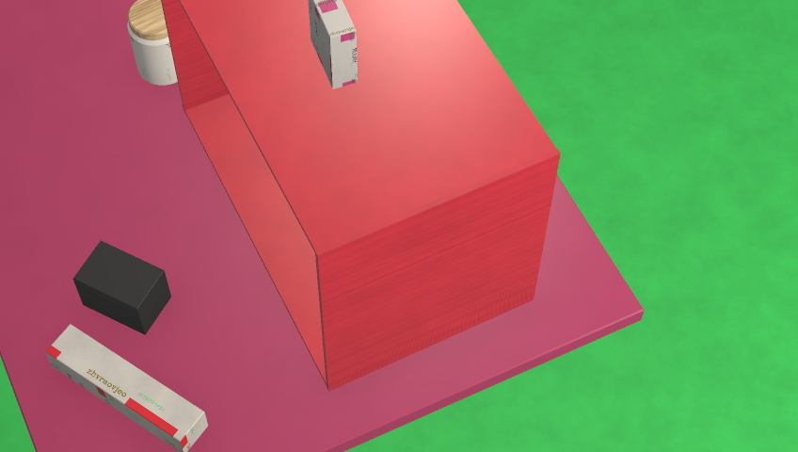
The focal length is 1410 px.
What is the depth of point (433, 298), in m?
1.620
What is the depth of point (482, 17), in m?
2.796
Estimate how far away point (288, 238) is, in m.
1.793
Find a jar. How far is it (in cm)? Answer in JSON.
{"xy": [151, 42], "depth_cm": 184.5}
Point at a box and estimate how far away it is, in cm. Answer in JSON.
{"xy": [122, 287], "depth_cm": 168.4}
